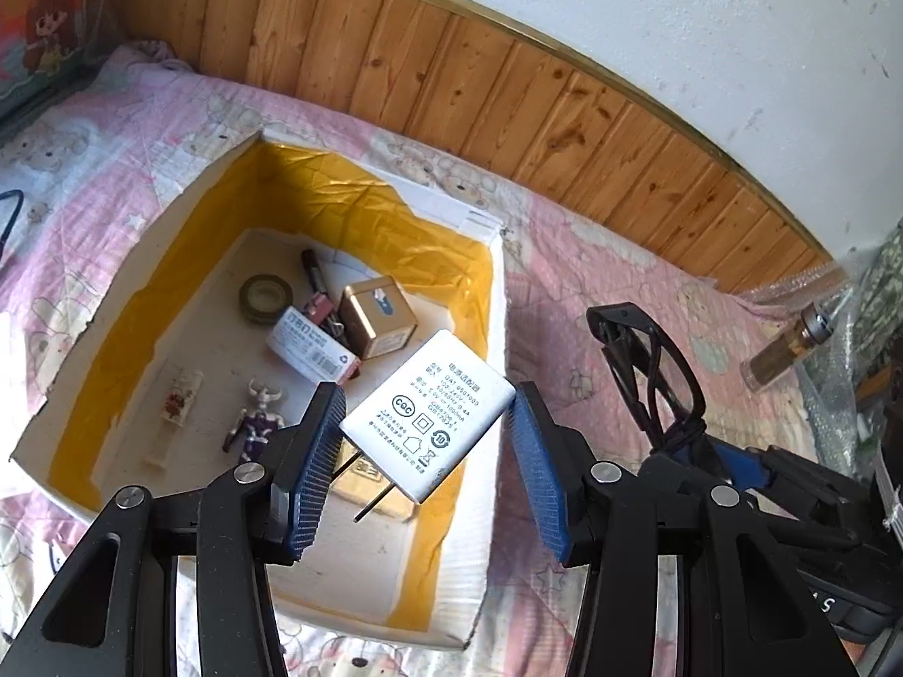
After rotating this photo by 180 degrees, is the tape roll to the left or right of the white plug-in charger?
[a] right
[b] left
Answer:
a
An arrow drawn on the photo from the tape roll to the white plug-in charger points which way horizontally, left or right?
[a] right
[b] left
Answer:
a
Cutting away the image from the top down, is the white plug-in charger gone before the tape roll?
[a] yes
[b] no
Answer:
b
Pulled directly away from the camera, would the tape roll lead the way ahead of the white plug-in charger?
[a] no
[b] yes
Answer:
b
